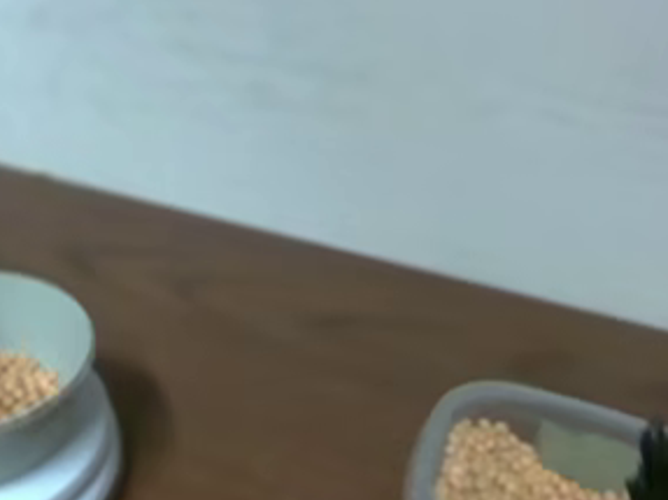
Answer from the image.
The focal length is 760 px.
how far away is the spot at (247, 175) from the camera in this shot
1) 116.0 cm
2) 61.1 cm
2
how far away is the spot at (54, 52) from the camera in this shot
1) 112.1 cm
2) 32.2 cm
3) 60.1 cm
3
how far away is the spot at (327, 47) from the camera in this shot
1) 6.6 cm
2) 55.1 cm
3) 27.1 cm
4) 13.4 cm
2
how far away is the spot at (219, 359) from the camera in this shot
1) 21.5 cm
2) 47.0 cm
2
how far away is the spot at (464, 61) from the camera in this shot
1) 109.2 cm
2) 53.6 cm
2
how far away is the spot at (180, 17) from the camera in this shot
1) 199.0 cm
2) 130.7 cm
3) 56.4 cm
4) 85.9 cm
3
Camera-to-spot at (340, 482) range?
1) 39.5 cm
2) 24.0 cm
1
